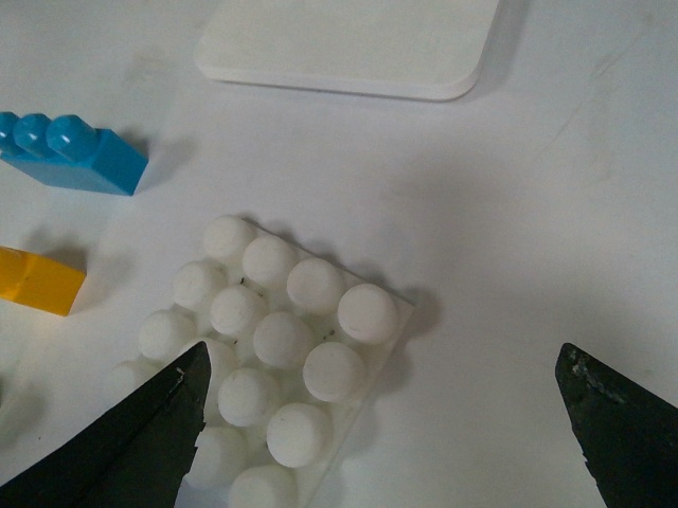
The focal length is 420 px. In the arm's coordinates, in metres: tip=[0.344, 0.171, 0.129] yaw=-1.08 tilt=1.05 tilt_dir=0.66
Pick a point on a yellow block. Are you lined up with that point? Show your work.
Yellow block: at (34, 280)
Going straight down, the gripper lands at: (422, 420)
Offset right in the picture: about -0.209 m
Offset up in the picture: about 0.074 m
Picture right, in the arm's axes = (cos(yaw), sin(yaw)) = (cos(-1.08), sin(-1.08)) = (0.471, -0.882)
Picture up, in the arm's axes = (-sin(yaw), cos(yaw)) = (0.882, 0.471)
Move = offset right * picture right + offset up * picture up = -0.209 * (0.471, -0.882) + 0.074 * (0.882, 0.471) = (-0.033, 0.219) m
New position = tip + move = (0.344, 0.171) + (-0.033, 0.219) = (0.311, 0.390) m
Length of the move = sqrt((-0.033)^2 + 0.219^2) = 0.221 m
Lined up (within 0.02 m)? 0.221 >= 0.02, so no
